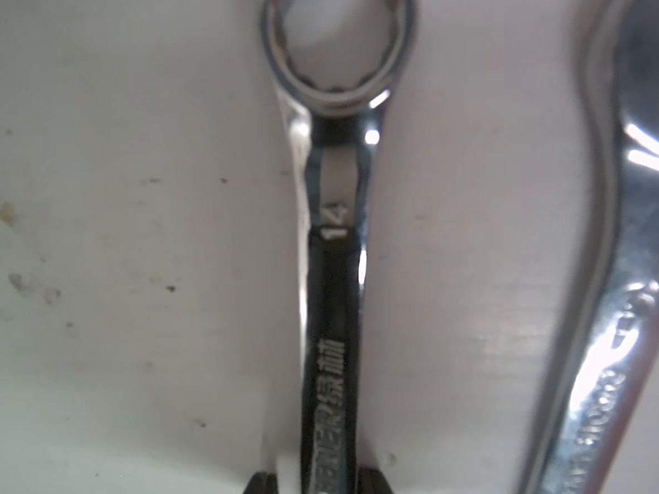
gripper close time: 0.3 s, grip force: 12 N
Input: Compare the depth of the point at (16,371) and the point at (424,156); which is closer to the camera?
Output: point at (424,156)
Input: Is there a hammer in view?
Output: No, there is no hammer in view.
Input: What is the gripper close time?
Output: The gripper close time is 0.3 s.
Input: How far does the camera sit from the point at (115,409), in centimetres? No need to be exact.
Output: 9
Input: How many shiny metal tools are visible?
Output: Two
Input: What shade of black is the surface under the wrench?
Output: White
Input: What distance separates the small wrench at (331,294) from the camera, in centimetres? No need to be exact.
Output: 7
